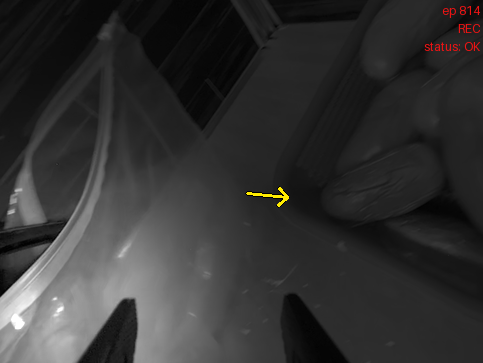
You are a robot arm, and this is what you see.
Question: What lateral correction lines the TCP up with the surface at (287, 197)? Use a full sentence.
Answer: To be in line with the surface at (287, 197), the fingertips should slide 3.9 inches right.

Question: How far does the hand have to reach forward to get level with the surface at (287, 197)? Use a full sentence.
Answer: The gripper's remaining advance to be level with the surface at (287, 197) is 8.7 inches.

